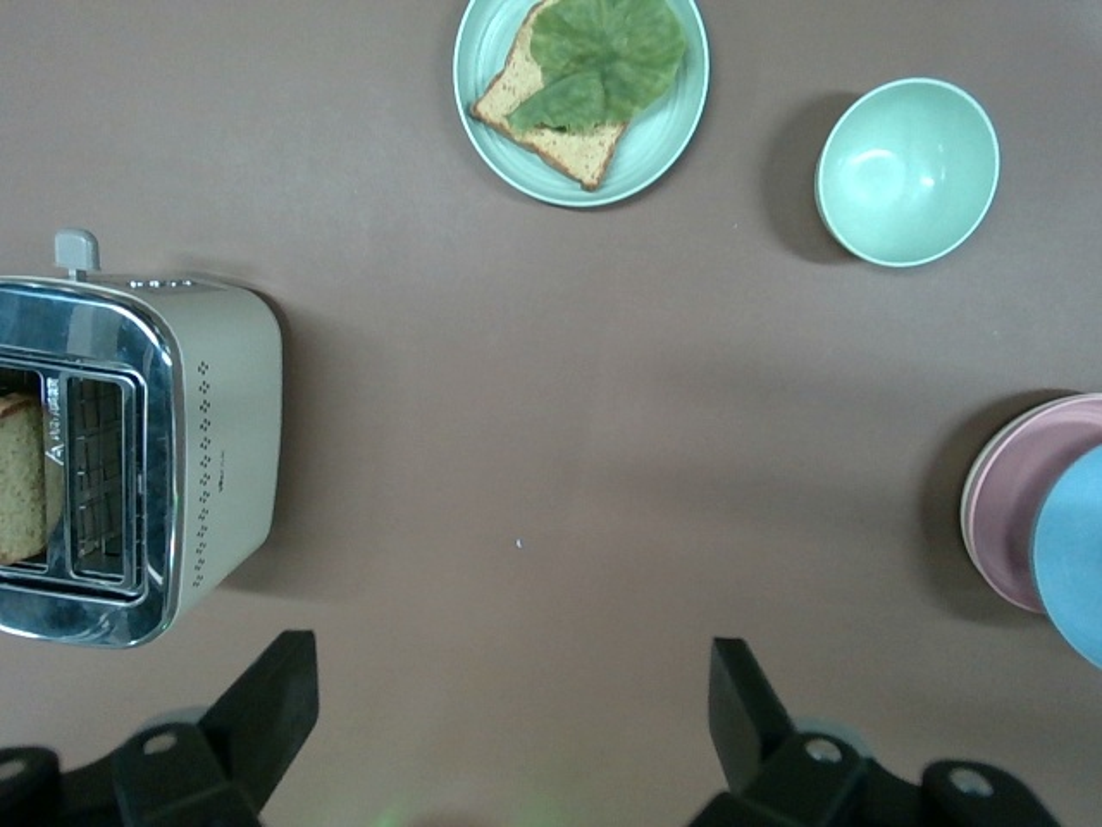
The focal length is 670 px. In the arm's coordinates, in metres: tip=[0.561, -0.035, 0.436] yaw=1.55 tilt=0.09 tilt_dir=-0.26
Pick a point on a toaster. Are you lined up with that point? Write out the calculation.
Toaster: at (143, 383)
Going straight down, the gripper lands at: (555, 403)
Gap right in the image: about -0.256 m
Gap up in the image: about 0.045 m
Image right, in the arm's axes = (cos(yaw), sin(yaw)) = (cos(1.55), sin(1.55)) = (0.021, 1.000)
Image up, in the arm's axes = (-sin(yaw), cos(yaw)) = (-1.000, 0.021)
Move = gap right * image right + gap up * image up = -0.256 * (0.021, 1.000) + 0.045 * (-1.000, 0.021) = (-0.050, -0.255) m
New position = tip + move = (0.561, -0.035) + (-0.050, -0.255) = (0.511, -0.290) m
Length of the move = sqrt((-0.050)^2 + (-0.255)^2) = 0.260 m
Lined up (within 0.02 m)? 0.260 >= 0.02, so no
